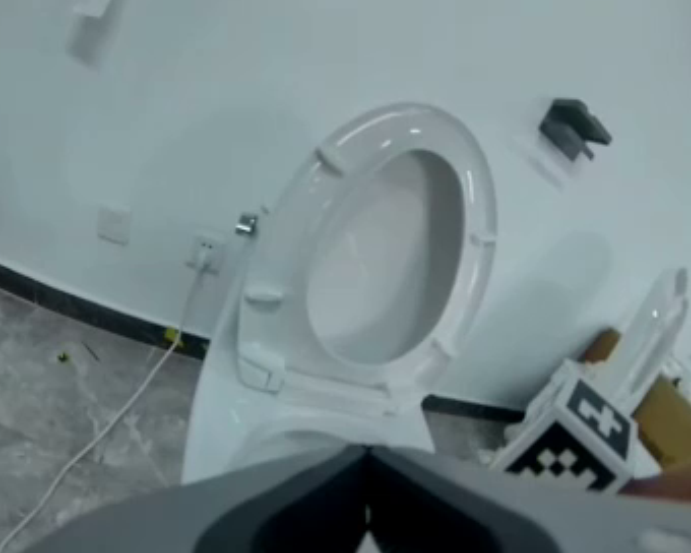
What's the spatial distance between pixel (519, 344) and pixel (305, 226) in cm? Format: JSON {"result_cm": 104.1}
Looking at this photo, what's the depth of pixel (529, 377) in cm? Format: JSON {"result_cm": 116.2}
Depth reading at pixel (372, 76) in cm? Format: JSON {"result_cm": 62.3}
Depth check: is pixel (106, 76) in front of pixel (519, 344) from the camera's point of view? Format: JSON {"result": true}
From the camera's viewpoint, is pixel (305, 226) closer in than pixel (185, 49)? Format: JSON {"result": true}
